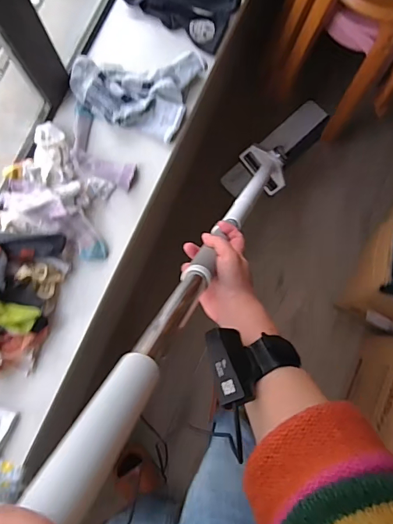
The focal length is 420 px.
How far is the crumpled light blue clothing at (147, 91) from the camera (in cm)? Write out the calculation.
Edges: (70, 71), (205, 71)
Physical size ~ 25.8 cm
Size in the image = 205 - 70 = 135 px
Depth = focal length * physical size / size in the image = 420 * 25.8 / 135 = 80.3 cm
